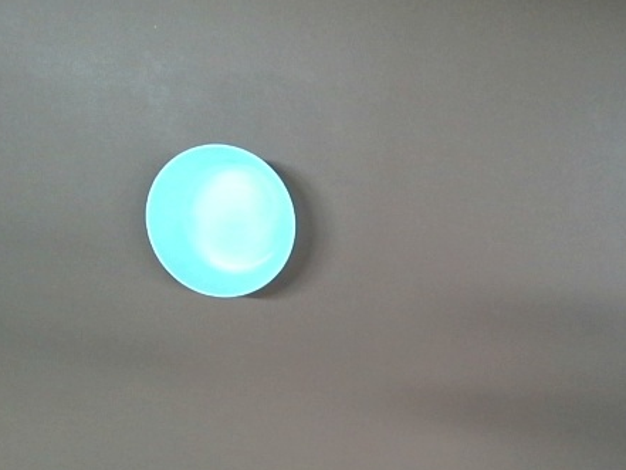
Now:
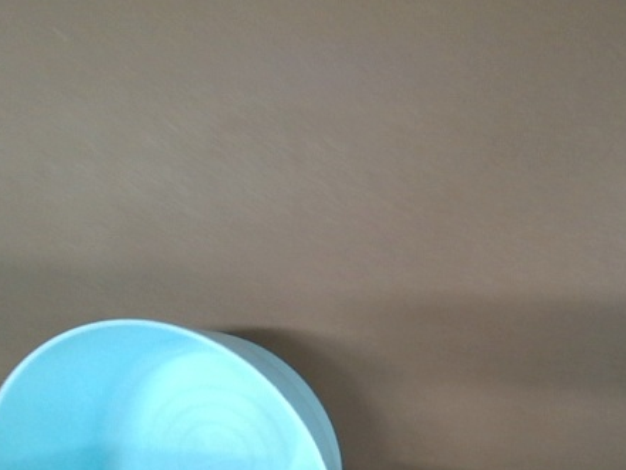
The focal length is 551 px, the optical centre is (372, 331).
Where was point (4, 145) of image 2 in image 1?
[126, 76]
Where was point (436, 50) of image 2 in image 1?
[316, 49]
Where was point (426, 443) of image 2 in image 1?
[310, 219]
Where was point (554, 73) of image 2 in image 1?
[364, 63]
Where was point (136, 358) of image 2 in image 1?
[189, 173]
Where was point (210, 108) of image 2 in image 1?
[221, 67]
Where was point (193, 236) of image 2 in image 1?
[212, 123]
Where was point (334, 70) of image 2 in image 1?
[274, 54]
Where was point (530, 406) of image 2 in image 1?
[353, 204]
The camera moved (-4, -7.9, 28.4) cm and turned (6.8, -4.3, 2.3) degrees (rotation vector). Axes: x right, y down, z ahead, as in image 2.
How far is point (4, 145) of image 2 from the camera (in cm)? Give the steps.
Same point in image 1: (126, 76)
Lens distortion: small
Without the rotation = (126, 76) rotated by (-6.8, 4.3, -2.3) degrees = (176, 166)
Disparity in x = 176 - 4 = 172 px
Pixels from centre = 176 - 372 = -196 px
Depth = (focal length * move right - pixels from centre * move ahead) / disparity = (551 * (-4) - (-196) * 28.4) / 172 = (-2204 - (-5566.4)) / 172 = 3362.4 / 172 = 19.5 cm
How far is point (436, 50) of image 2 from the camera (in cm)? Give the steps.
Same point in image 1: (316, 49)
Lens distortion: small
Without the rotation = (316, 49) rotated by (-6.8, 4.3, -2.3) degrees = (350, 130)
Disparity in x = 350 - 436 = -86 px
Pixels from centre = 350 - 372 = -22 px
Depth = (focal length * move right - pixels from centre * move ahead) / disparity = (551 * (-4) - (-22) * 28.4) / (-86) = (-2204 - (-624.8)) / (-86) = -1579.2 / (-86) = 18.4 cm
